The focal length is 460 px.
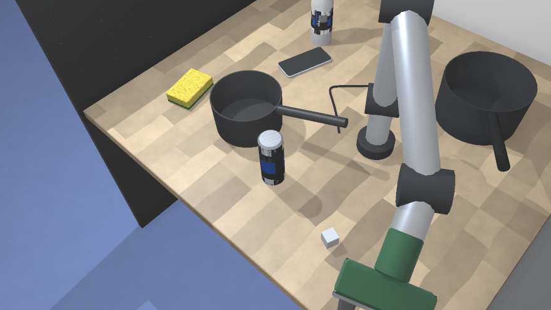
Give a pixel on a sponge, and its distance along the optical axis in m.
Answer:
(189, 89), 1.199 m

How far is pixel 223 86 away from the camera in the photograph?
1.139m

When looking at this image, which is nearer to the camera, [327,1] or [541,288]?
[541,288]

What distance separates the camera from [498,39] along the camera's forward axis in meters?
1.290

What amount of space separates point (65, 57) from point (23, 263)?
888 mm

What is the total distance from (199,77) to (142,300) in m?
0.776

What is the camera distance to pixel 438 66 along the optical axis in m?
1.251

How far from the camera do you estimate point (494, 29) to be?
1.280 metres

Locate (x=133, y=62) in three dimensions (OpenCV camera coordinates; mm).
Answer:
(-384, -250, 1253)

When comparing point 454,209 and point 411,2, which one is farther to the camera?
point 454,209

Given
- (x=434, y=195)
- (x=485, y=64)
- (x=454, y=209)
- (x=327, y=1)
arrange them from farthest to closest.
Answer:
(x=327, y=1) → (x=485, y=64) → (x=454, y=209) → (x=434, y=195)

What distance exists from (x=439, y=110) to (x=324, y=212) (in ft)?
1.256

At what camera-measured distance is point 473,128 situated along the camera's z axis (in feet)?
3.422

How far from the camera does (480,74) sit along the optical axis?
115.4cm

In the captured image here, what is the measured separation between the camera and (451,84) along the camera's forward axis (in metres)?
1.169

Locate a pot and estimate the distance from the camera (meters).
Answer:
(254,103), 1.190 meters

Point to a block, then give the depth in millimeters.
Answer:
(330,237), 918 millimeters

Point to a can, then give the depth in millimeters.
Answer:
(271, 157), 950 millimeters

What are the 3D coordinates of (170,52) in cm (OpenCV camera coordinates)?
(-30.1, -29.4, 133.6)

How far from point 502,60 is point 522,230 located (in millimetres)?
413

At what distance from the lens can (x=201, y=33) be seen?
4.542 ft
